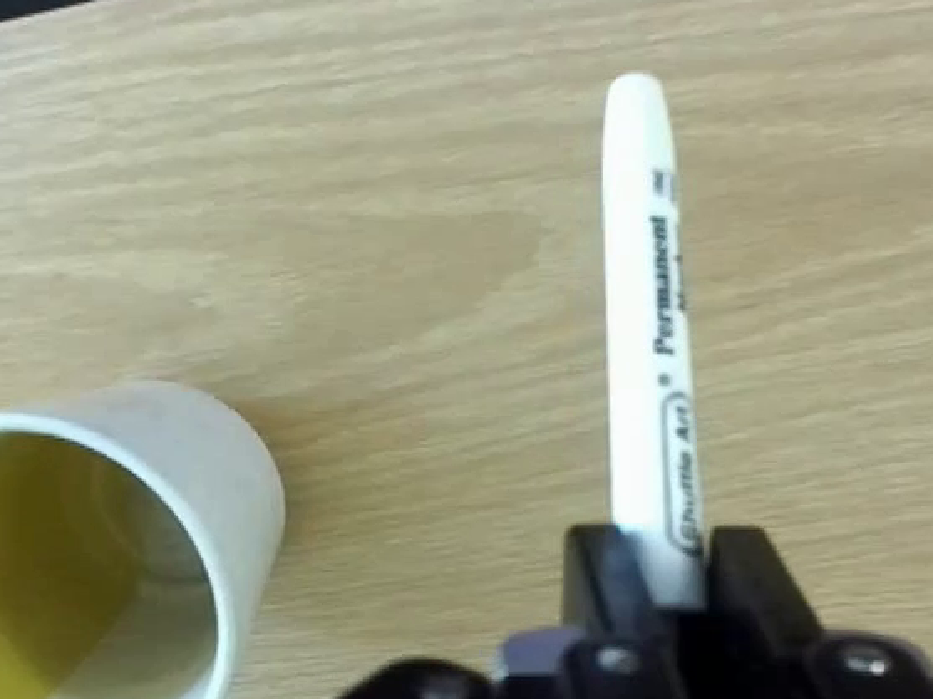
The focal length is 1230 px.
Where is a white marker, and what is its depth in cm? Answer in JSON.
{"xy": [645, 274], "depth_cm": 17.9}
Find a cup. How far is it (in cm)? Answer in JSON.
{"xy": [42, 592], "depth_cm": 36.0}
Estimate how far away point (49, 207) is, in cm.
36.8
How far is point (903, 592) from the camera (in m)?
0.363
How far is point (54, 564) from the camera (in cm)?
37.0
